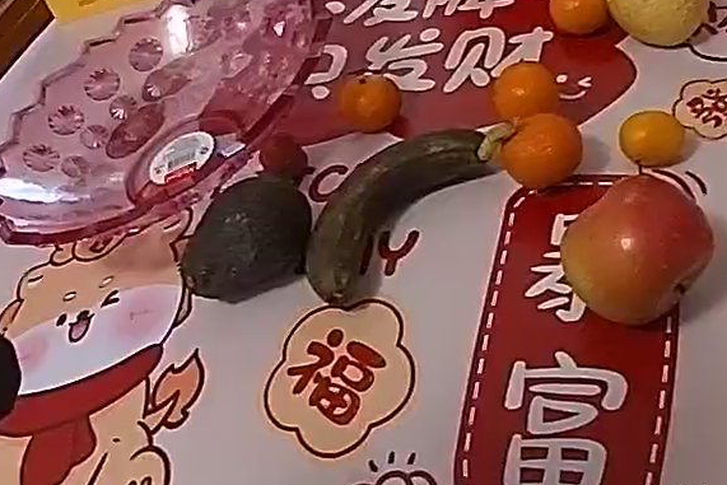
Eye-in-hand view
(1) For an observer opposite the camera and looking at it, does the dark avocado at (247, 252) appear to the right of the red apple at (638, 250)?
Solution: Yes
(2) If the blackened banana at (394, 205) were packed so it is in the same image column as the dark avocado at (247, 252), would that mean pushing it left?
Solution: Yes
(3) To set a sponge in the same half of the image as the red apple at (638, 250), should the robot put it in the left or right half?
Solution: Right
